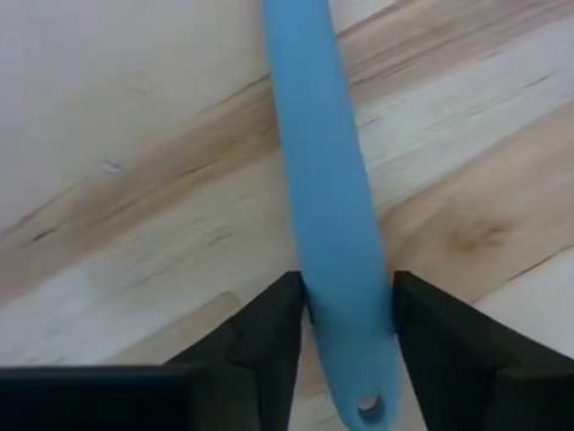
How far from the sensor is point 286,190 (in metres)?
0.090

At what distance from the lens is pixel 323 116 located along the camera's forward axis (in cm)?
8.3

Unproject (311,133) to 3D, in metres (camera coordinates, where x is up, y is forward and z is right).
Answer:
(0.018, 0.084, 0.005)

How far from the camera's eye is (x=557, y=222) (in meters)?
0.087

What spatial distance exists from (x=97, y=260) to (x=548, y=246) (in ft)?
0.360

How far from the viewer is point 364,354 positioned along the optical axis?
9.2cm

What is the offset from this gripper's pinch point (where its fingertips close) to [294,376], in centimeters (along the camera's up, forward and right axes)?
(-1.8, -1.7, -1.5)

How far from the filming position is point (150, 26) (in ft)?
0.274

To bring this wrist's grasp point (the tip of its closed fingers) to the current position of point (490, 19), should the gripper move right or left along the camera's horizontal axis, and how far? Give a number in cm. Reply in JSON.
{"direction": "right", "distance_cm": 2.5}

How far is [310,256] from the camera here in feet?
0.292

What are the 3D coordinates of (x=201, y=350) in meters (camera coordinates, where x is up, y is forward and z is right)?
(-0.022, 0.063, -0.014)

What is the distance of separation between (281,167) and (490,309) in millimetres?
63

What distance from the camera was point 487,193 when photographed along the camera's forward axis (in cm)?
8.7

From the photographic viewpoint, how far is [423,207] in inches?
3.49

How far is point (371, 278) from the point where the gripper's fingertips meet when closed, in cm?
2.1

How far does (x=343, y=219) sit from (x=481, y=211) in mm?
33

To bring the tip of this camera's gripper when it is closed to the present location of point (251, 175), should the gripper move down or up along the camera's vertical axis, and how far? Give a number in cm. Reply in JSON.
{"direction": "up", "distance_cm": 2.9}

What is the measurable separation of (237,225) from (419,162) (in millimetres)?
45

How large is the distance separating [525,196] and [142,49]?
0.301 feet

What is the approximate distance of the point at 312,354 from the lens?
0.101 m

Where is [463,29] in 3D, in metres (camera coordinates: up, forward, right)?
(0.039, 0.079, 0.037)
